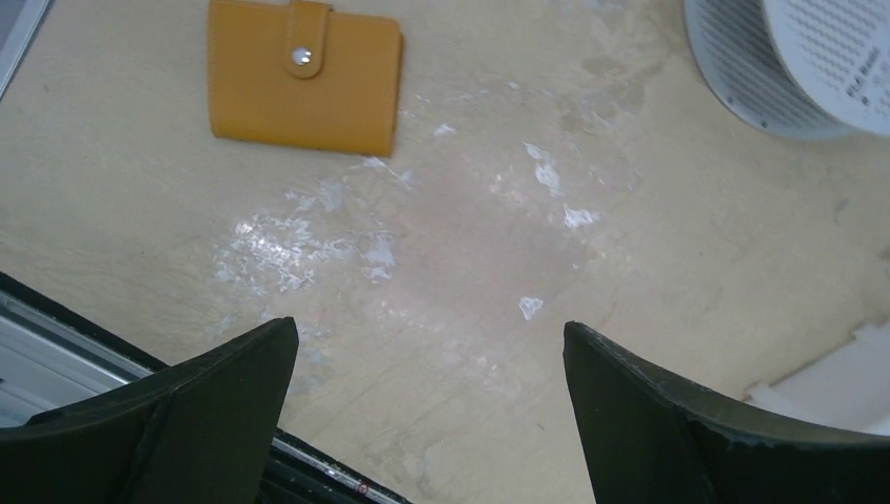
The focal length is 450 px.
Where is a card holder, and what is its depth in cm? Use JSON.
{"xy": [304, 60], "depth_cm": 24.7}
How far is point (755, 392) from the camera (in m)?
0.348
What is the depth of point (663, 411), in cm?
8.0
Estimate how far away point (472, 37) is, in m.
0.273
